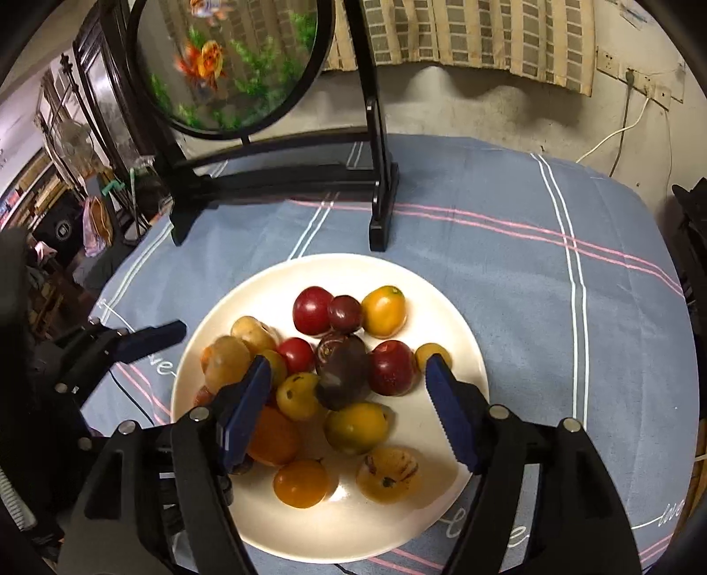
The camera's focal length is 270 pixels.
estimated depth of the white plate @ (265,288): 255mm
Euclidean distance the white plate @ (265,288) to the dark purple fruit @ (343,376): 131mm
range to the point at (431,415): 175mm
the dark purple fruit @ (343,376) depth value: 165mm
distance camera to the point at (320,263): 251mm
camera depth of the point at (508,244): 245mm
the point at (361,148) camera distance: 419mm
